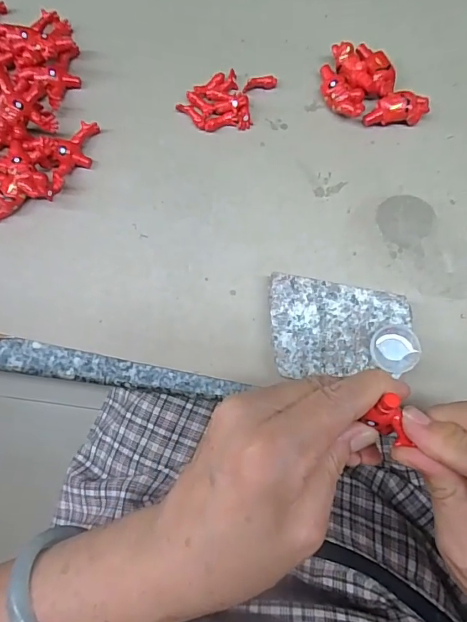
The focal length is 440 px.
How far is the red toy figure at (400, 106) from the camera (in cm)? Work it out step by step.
Opposite edges: (366, 114), (428, 113)
Actual span ~ 3.9 cm
Span in the image = sqrt((428 - 366)**2 + (114 - 113)**2) = 62 px
Distance from the camera = focal length * actual span / span in the image = 440 * 3.9 / 62 = 27.7 cm
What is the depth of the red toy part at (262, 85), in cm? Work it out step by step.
Opposite edges: (244, 86), (277, 81)
Actual span ~ 2.3 cm
Span in the image = sqrt((277 - 244)**2 + (86 - 81)**2) = 33 px
Distance from the camera = focal length * actual span / span in the image = 440 * 2.3 / 33 = 30.7 cm
